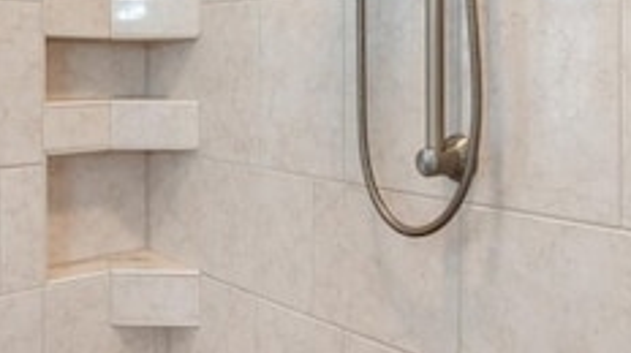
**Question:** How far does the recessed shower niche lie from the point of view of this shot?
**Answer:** approximately 5.1 ft

